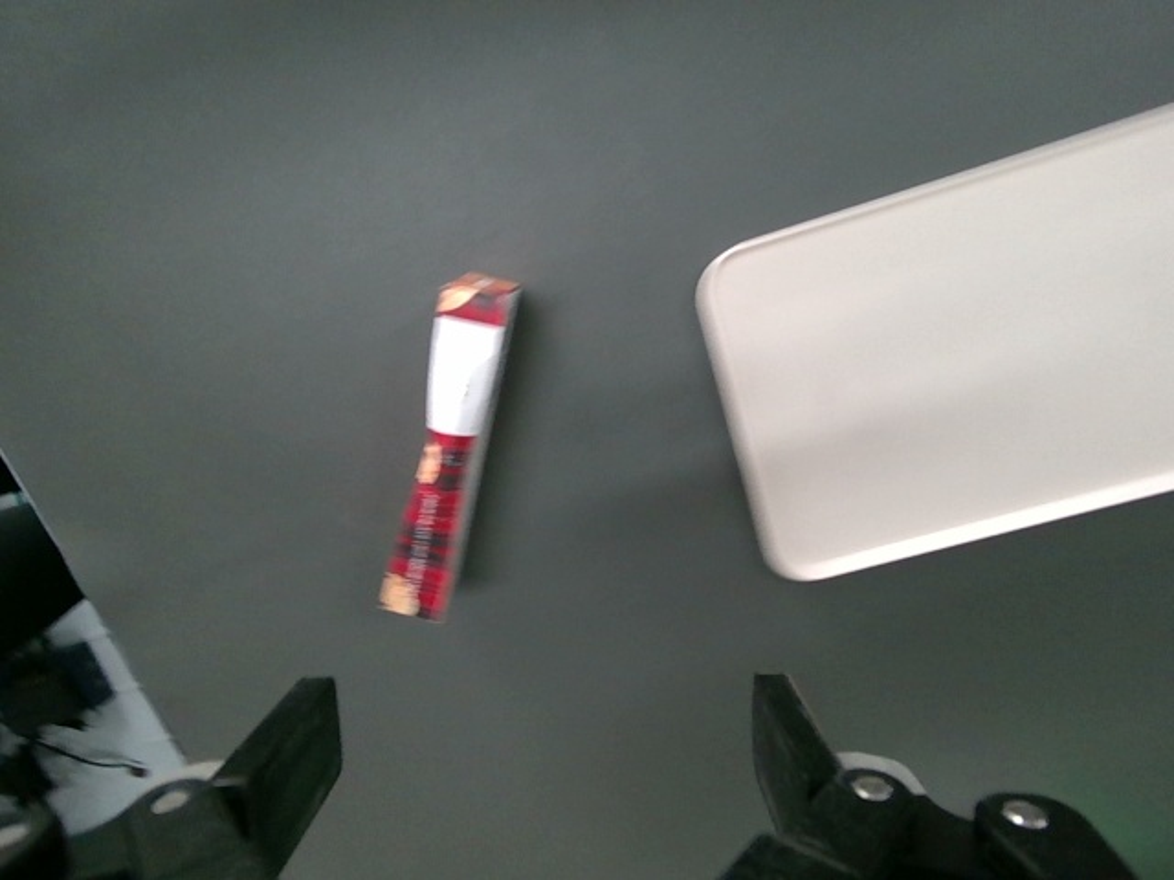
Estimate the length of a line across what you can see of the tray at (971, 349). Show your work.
True size ~ 24.6 cm
Edge pixels: (928, 185), (1021, 528)
Apparent size = sqrt((1021 - 928)**2 + (528 - 185)**2) = 355 px
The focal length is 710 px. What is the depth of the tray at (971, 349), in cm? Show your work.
Distance from the camera = focal length * true size / apparent size = 710 * 24.6 / 355 = 49.2 cm
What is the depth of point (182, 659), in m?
0.55
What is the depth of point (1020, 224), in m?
0.45
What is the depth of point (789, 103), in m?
0.44
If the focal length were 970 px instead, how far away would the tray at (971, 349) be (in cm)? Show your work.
Distance from the camera = focal length * true size / apparent size = 970 * 24.6 / 355 = 67.2 cm
